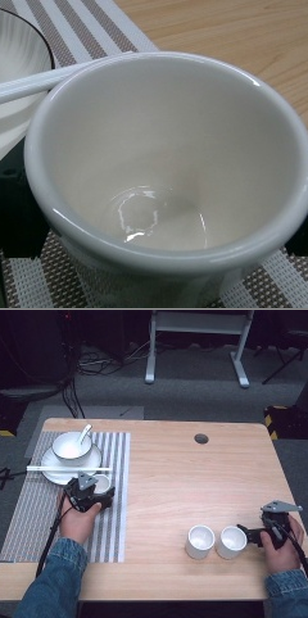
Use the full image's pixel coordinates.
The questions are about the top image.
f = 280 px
Q: Estimate, in the real 3D scene, the distance from the surface at <194, 203> to the small white cup seen at <167, 173>.
A: 0.016 metres
Q: Estimate, in the real 3D scene, the distance from the surface at <90, 289> to the surface at <289, 85>.
A: 0.174 metres
Q: Estimate, in the real 3D scene, the distance from the surface at <180, 194> to the surface at <4, 118>.
A: 0.100 metres
Q: Estimate, in the real 3D scene, the distance from the surface at <10, 73> to the surface at <5, 89>.
A: 0.060 metres
Q: Please report the distance between the lens and the small white cup seen at <167, 173>.
A: 0.110 metres
